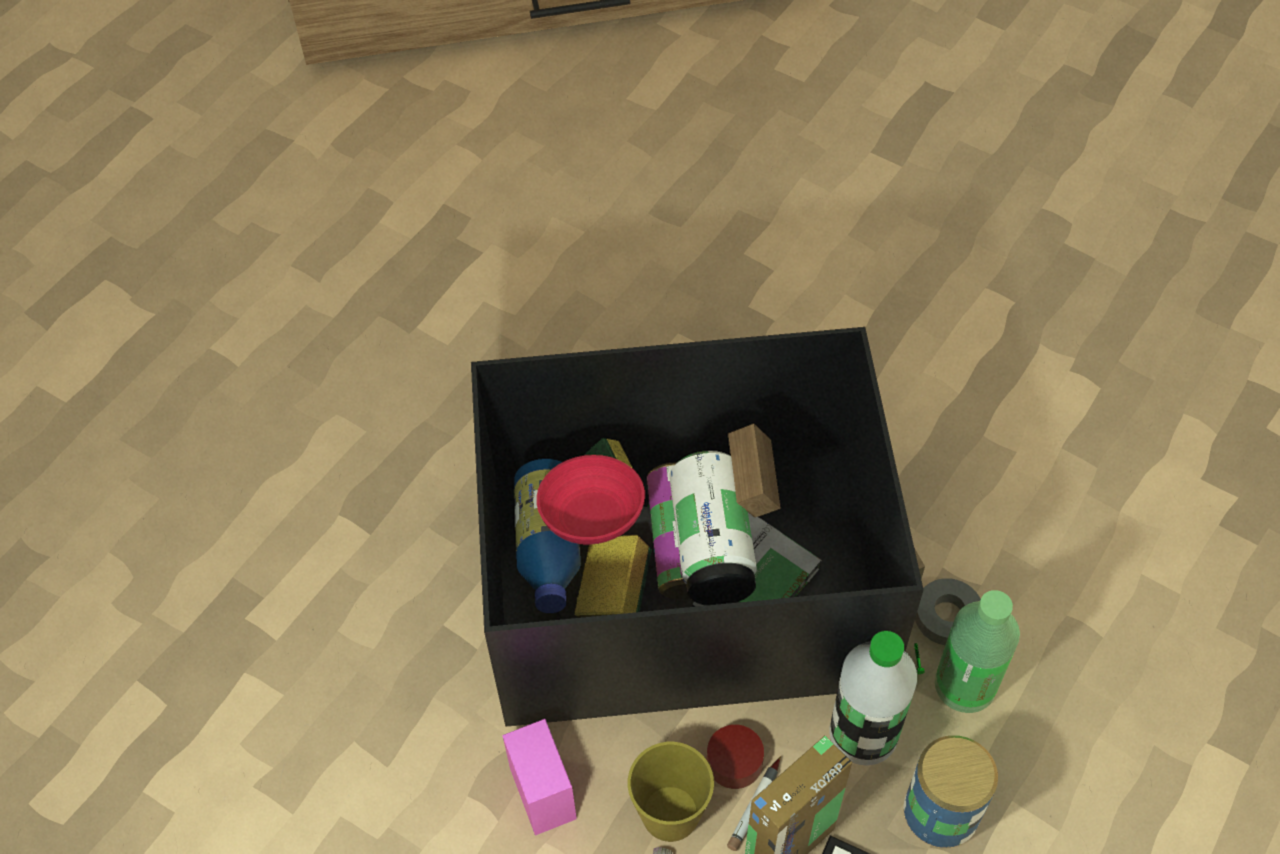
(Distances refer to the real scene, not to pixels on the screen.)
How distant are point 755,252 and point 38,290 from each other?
87.6 cm

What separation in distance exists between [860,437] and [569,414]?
1.008 feet

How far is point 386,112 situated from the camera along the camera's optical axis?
6.779ft

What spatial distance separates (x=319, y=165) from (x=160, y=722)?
0.765m

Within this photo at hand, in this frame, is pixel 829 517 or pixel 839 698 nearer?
pixel 839 698

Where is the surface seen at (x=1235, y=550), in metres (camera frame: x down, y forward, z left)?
(0.133, 1.692, -0.642)

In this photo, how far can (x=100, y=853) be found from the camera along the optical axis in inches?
60.18

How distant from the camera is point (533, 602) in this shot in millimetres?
1667

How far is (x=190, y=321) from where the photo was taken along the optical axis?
74.11 inches

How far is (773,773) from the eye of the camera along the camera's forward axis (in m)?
1.552

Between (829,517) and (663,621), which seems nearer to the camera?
(663,621)

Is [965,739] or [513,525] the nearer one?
[965,739]

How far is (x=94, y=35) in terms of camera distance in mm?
2154

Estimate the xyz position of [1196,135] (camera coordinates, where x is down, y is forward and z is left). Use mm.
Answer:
(-376, 2022, -717)

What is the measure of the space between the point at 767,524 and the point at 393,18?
0.873m

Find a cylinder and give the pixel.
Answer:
(735, 756)

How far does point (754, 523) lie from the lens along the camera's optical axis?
1.693 m

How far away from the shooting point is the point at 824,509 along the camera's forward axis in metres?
1.724
